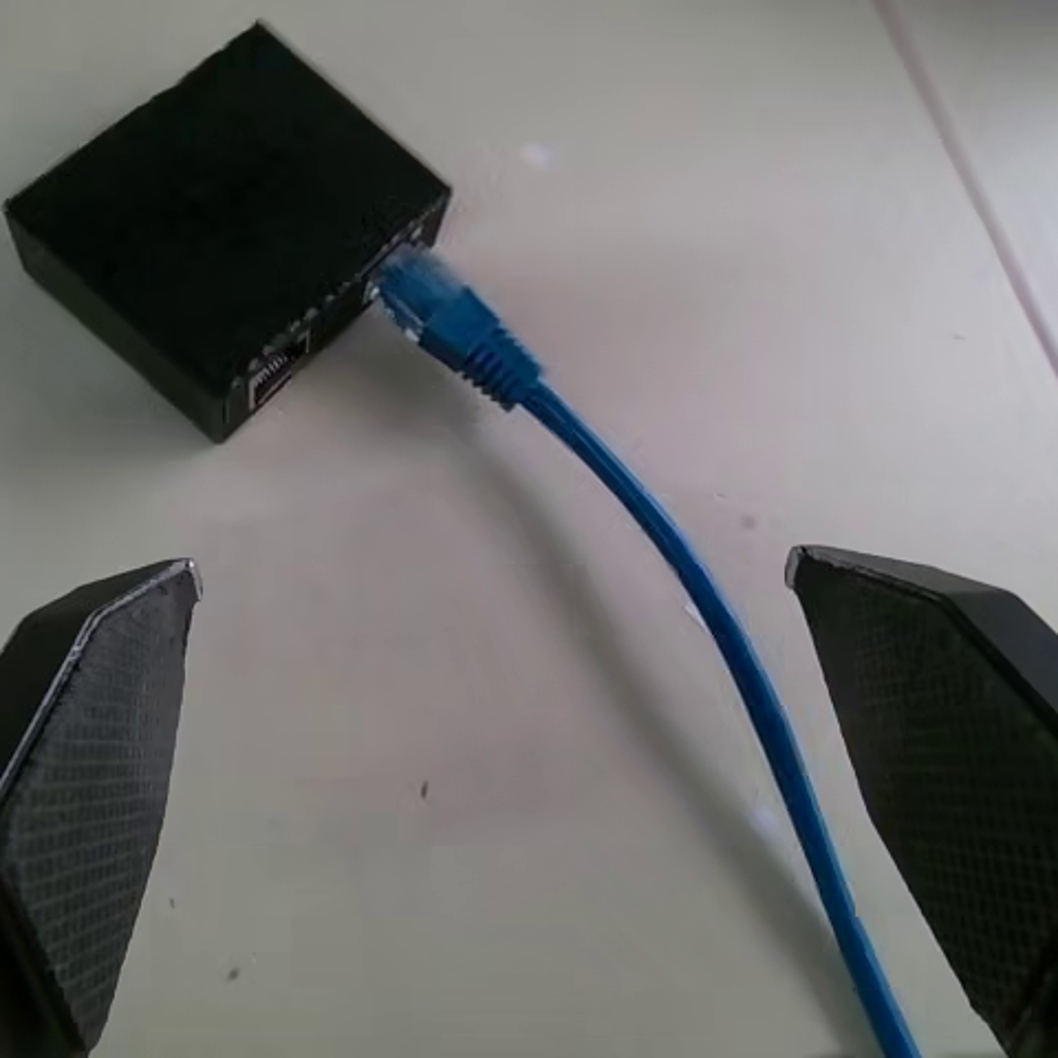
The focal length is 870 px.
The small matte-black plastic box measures 60 mm across.
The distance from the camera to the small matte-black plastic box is 139 mm.
